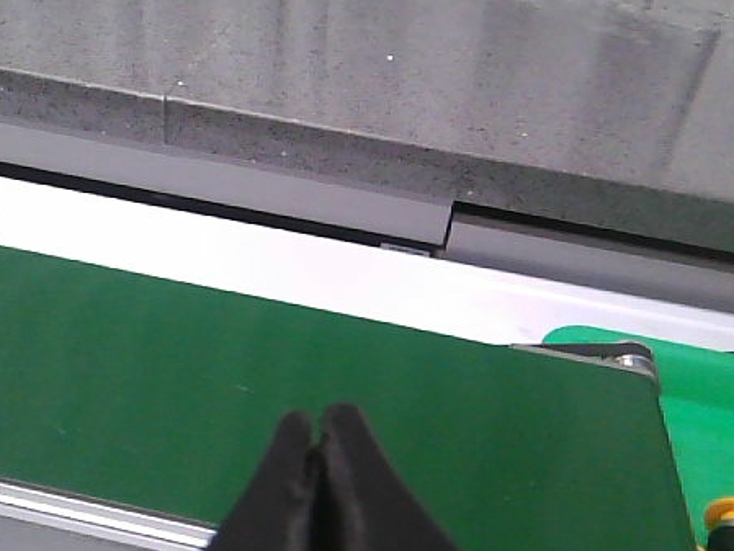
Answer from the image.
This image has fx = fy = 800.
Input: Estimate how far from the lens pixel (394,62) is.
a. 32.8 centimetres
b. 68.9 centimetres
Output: b. 68.9 centimetres
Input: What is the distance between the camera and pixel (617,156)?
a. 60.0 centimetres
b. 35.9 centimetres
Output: a. 60.0 centimetres
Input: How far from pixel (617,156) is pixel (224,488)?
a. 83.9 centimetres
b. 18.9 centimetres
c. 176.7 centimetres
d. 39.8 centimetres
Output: d. 39.8 centimetres
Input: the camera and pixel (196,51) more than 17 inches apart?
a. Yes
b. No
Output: a. Yes
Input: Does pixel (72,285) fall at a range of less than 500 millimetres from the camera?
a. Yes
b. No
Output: a. Yes
